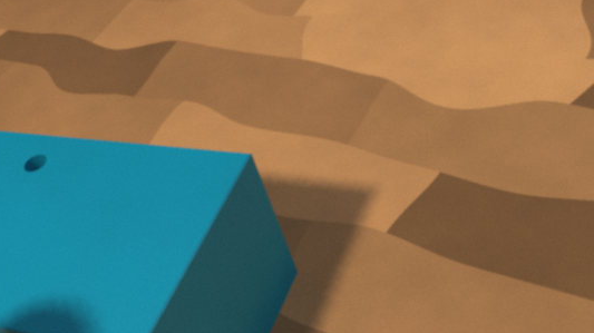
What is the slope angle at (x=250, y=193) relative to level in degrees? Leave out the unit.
90
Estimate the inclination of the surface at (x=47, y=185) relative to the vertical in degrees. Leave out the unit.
90
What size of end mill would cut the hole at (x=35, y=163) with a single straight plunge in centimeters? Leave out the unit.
0.8
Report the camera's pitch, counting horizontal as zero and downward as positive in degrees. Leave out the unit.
42
